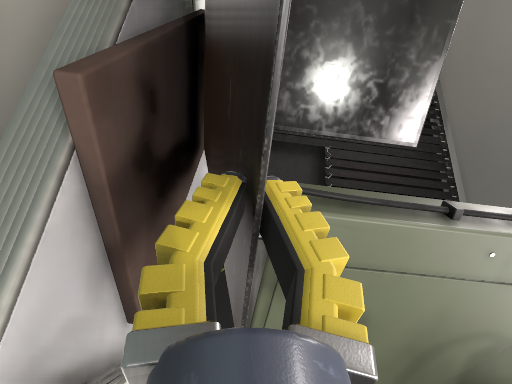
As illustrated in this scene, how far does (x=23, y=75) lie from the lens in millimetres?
188

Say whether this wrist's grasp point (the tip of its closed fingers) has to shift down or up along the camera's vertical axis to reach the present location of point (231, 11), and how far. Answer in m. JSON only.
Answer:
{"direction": "up", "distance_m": 0.111}

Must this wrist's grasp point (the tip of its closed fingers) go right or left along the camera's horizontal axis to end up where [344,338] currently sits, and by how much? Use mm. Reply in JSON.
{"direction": "right", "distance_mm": 25}

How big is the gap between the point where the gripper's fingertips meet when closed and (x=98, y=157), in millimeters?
78

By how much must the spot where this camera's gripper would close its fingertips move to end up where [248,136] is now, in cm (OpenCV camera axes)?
(-0.1, -3.4, 0.0)

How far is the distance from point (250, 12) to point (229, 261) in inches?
5.66

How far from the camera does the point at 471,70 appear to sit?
2.786 m

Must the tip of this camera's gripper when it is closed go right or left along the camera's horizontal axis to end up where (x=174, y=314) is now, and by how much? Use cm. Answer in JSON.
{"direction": "left", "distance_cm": 1.8}

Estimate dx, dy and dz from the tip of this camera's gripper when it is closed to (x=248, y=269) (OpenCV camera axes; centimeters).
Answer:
(-0.1, 2.7, 0.9)

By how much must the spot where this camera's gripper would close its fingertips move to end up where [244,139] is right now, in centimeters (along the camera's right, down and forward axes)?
(-0.3, -3.4, 0.9)

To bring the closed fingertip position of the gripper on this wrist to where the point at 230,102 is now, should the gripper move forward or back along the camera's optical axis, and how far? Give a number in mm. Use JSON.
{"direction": "forward", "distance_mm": 46}

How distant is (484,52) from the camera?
265.3 cm

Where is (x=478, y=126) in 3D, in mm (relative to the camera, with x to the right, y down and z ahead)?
(2107, -620, 2623)

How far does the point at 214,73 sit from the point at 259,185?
0.182 metres

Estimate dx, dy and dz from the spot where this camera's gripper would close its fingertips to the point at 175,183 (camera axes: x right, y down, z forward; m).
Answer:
(-0.082, -0.018, 0.170)

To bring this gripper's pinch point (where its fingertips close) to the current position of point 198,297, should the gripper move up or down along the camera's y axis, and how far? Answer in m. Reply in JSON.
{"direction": "down", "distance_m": 0.020}

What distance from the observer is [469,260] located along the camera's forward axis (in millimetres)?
348

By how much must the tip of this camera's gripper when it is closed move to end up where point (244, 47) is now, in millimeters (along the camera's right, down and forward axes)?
(-3, -75, 3)

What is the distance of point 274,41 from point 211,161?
227 millimetres

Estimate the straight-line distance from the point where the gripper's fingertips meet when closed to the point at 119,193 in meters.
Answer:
0.084
